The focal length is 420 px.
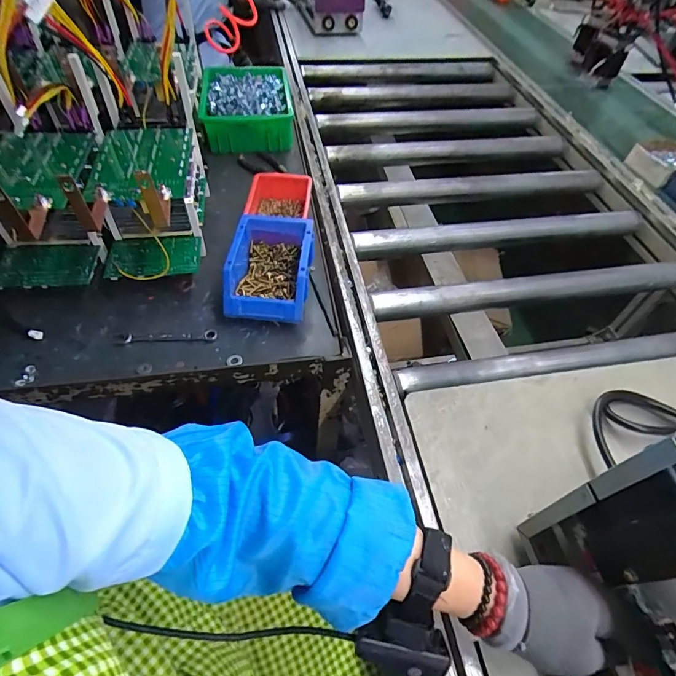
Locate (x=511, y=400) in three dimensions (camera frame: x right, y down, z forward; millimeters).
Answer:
(224, 81, 544)

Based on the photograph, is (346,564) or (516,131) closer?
(346,564)

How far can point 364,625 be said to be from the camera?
0.31m

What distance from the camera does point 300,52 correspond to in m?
1.28

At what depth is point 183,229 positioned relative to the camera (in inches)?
24.56

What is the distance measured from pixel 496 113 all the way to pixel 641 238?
0.51 metres

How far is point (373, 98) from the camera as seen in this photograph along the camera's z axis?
44.20 inches

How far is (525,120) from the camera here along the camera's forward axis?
3.607 feet

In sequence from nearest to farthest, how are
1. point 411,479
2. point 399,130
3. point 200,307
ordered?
point 411,479 < point 200,307 < point 399,130

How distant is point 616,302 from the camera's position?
3.439ft

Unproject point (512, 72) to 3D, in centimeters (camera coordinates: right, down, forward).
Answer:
(49.7, -75.7, 120.0)

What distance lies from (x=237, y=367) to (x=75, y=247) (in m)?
0.30

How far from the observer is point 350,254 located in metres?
0.70

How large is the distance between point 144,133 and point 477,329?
2.327 feet

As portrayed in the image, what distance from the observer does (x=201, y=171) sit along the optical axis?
693 millimetres

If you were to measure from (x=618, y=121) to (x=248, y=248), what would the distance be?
1027 millimetres

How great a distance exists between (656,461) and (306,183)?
2.045 feet

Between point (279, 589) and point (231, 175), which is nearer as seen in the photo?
point (279, 589)

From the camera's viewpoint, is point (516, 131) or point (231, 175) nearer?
point (231, 175)

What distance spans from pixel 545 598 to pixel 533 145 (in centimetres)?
101.7

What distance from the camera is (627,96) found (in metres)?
1.12

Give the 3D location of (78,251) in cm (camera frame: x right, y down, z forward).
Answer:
(-36.4, -12.2, 59.1)

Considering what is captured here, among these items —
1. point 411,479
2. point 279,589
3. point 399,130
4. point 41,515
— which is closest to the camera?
point 41,515
